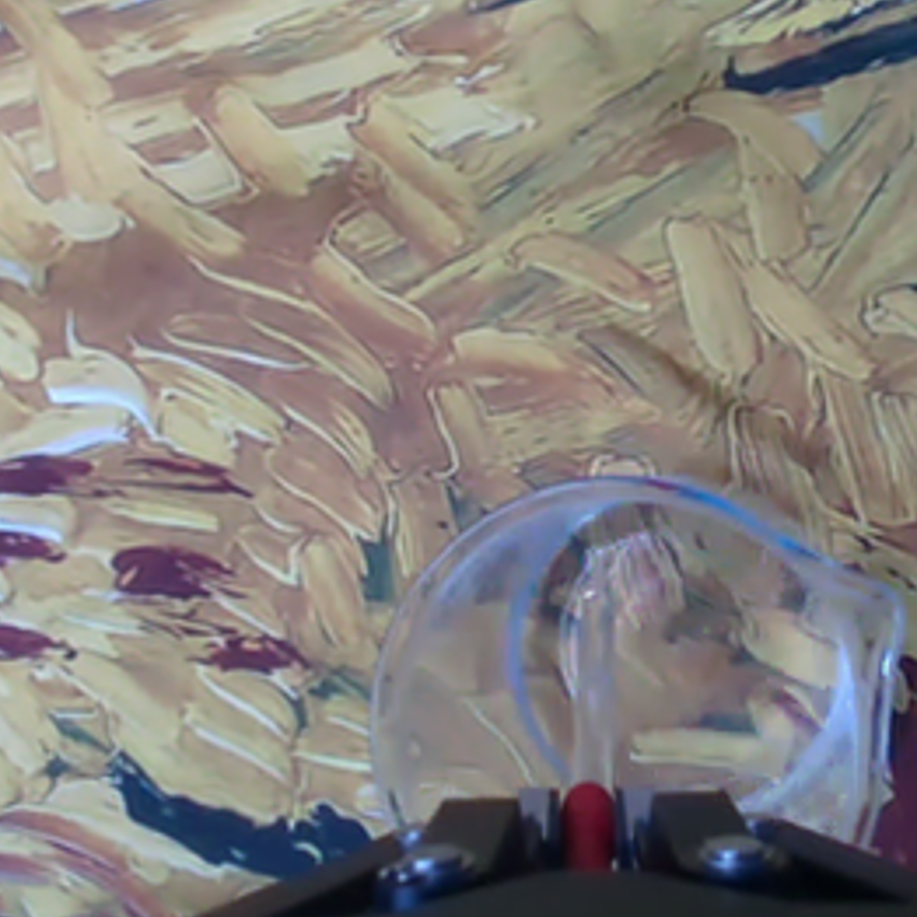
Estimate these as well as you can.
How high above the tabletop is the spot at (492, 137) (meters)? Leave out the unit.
0.000
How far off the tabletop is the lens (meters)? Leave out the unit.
0.365
